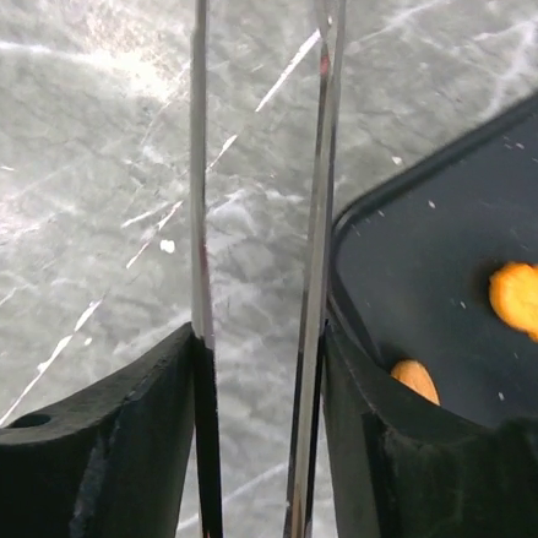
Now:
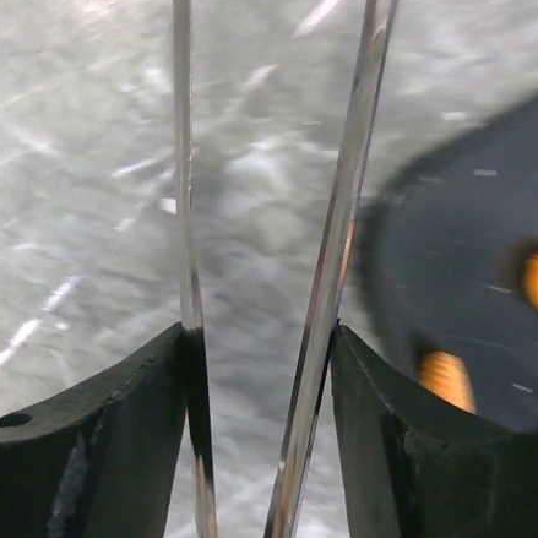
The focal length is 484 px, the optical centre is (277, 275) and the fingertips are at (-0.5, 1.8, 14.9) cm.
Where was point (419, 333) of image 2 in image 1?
[386, 345]
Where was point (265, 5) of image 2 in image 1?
[228, 91]
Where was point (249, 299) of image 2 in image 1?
[234, 318]
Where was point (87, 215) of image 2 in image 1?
[104, 256]
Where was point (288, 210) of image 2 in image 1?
[260, 244]
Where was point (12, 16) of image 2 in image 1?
[47, 121]
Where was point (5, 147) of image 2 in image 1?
[44, 210]
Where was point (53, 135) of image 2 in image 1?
[77, 199]
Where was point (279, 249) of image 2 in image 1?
[256, 276]
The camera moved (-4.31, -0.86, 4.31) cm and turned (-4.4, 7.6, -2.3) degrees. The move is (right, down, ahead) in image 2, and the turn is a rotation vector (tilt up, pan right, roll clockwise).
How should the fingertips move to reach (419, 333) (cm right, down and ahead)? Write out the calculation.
In image 1: (386, 345)
Lens distortion: small
Corrected for the turn = (386, 345) rotated by (4.4, -7.6, 2.3) degrees = (317, 309)
Parallax in x = 317 - 419 = -102 px
Pixels from centre = 317 - 277 = 40 px
Depth = (focal length * move right - pixels from centre * move ahead) / parallax = (484 * (-4.31) - 40 * 4.31) / (-102) = (-2086.04 - 172.4) / (-102) = -2258.44 / (-102) = 22.1 cm
Right of the camera = (x - centre x) * depth / focal length = (419 - 277) * 22.1 / 484 = 6.5 cm
Down from the camera = (y - centre y) * depth / focal length = (333 - 275) * 22.1 / 484 = 2.6 cm
Offset = (right, down, depth) - fingertips = (6.5, 2.6, 22.1) - (-0.5, 1.8, 14.9) = (7.0, 0.8, 7.2) cm
Between the fingers? no
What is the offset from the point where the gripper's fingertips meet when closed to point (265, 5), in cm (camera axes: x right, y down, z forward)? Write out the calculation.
In image 1: (228, 91)
Lens distortion: small
Corrected for the turn = (228, 91) rotated by (4.4, -7.6, 2.3) degrees = (168, 39)
Parallax in x = 168 - 265 = -97 px
Pixels from centre = 168 - 277 = -109 px
Depth = (focal length * move right - pixels from centre * move ahead) / parallax = (484 * (-4.31) - (-109) * 4.31) / (-97) = (-2086.04 - (-469.79)) / (-97) = -1616.25 / (-97) = 16.7 cm
Right of the camera = (x - centre x) * depth / focal length = (265 - 277) * 16.7 / 484 = -0.4 cm
Down from the camera = (y - centre y) * depth / focal length = (5 - 275) * 16.7 / 484 = -9.3 cm
Offset = (right, down, depth) - fingertips = (-0.4, -9.3, 16.7) - (-0.5, 1.8, 14.9) = (0.1, -11.1, 1.8) cm
Between the fingers? no
